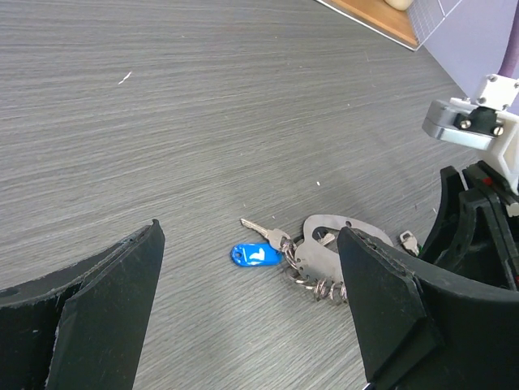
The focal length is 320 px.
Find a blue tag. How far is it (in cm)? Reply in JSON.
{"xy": [247, 255], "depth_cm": 28.3}
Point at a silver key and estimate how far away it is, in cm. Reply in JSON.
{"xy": [276, 237], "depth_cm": 31.0}
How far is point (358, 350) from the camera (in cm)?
28.7
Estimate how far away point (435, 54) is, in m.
0.722
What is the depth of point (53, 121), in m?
0.280
